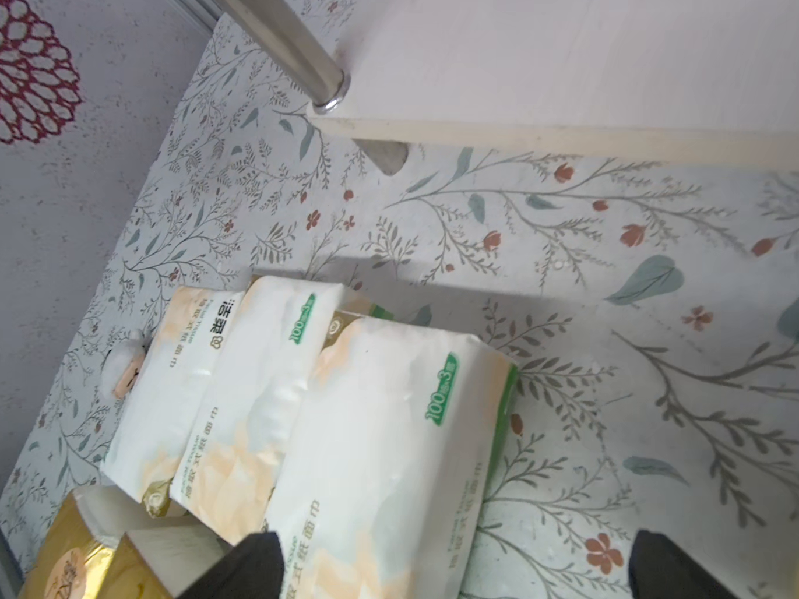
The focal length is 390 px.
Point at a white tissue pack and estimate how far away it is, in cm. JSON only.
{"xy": [396, 443], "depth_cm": 16.2}
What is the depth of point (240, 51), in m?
0.52
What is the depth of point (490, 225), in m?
0.24
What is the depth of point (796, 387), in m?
0.15
